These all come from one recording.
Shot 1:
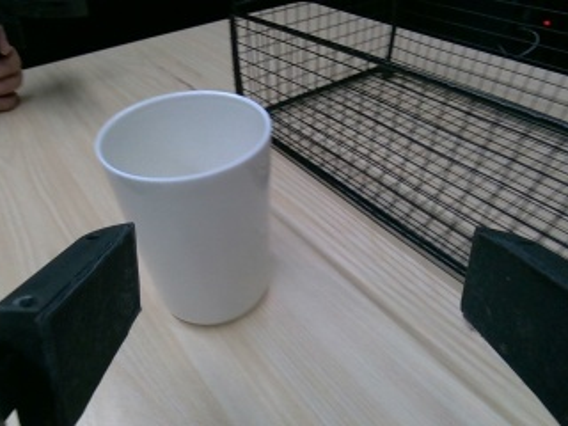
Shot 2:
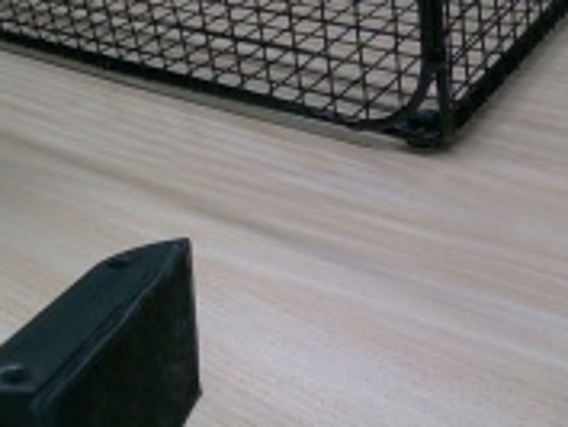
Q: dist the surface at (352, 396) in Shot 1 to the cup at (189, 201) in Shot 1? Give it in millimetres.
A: 119
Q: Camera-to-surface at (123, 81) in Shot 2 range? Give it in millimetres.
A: 308
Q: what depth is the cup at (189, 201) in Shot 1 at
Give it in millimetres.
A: 141
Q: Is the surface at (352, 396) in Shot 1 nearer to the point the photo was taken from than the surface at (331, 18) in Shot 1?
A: Yes
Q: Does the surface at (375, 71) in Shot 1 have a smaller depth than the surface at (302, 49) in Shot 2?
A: No
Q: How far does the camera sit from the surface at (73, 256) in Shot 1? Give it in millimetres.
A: 71
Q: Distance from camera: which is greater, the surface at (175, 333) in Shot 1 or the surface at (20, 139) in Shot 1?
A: surface at (20, 139) in Shot 1
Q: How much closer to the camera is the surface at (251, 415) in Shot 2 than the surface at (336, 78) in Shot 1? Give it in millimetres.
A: 279
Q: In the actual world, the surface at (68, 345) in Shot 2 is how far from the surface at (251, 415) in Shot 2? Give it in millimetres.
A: 100
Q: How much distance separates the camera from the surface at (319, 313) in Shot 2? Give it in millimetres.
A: 184
